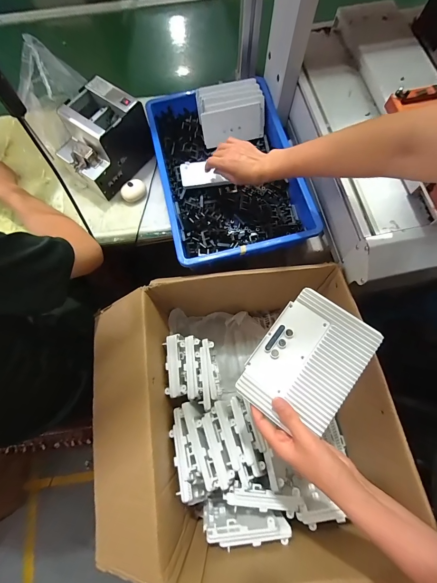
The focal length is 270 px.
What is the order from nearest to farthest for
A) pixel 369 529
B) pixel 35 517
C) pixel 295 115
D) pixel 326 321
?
pixel 369 529 < pixel 326 321 < pixel 295 115 < pixel 35 517

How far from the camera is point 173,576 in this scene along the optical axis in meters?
0.390

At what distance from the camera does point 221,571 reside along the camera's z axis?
1.368ft

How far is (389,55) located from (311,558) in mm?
890

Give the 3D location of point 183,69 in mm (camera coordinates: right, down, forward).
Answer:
(-129, -821, 1001)

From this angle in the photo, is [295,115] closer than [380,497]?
No

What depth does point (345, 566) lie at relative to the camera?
393 mm

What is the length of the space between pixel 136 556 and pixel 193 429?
0.634ft

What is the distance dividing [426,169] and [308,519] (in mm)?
568

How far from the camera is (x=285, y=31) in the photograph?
51.5 centimetres

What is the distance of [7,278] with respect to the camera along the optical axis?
1.294 feet

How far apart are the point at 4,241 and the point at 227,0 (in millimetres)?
988

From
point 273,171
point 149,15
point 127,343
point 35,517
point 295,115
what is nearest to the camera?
point 273,171

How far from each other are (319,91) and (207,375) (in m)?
0.616

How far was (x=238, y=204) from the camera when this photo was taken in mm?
618

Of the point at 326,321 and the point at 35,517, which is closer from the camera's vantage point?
the point at 326,321

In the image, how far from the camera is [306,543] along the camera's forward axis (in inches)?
17.93

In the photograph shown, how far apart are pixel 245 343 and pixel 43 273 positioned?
0.517 meters

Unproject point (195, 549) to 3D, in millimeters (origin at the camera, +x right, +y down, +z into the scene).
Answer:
(-41, 473, 496)

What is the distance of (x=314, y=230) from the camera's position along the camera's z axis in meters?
0.521

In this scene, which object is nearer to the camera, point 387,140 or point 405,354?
point 387,140

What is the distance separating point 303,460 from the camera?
331mm

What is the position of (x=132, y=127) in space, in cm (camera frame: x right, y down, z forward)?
(-18.9, -36.2, 59.6)
